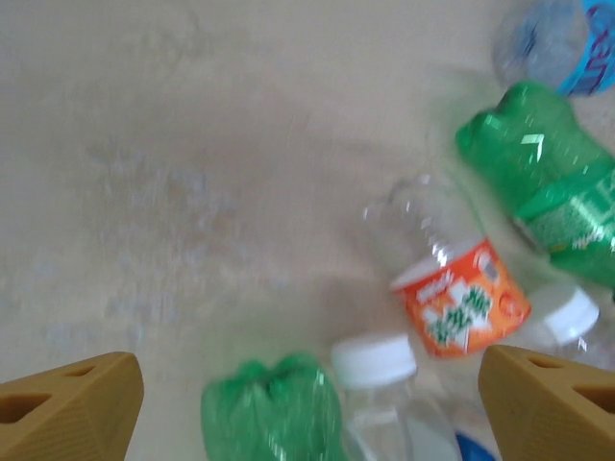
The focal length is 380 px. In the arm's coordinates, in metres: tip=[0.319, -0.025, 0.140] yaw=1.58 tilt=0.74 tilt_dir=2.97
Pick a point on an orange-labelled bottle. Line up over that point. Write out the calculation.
Orange-labelled bottle: pixel (458, 306)
Spot straight below the gripper: (271, 347)
Gap right in the picture ≈ 0.082 m
Gap up in the picture ≈ 0.019 m
Picture right, in the arm's axes = (cos(yaw), sin(yaw)) = (cos(1.58), sin(1.58)) = (-0.009, 1.000)
Picture up, in the arm's axes = (-sin(yaw), cos(yaw)) = (-1.000, -0.009)
Move = gap right · picture right + gap up · picture up = 0.082 · (-0.009, 1.000) + 0.019 · (-1.000, -0.009) = (-0.020, 0.082) m
Goal = tip + move = (0.319, -0.025) + (-0.020, 0.082) = (0.299, 0.057) m
Distance to move = √((-0.020)² + 0.082²) = 0.084 m
Lined up to begin with (within 0.02 m)? 0.084 ≥ 0.02, so no
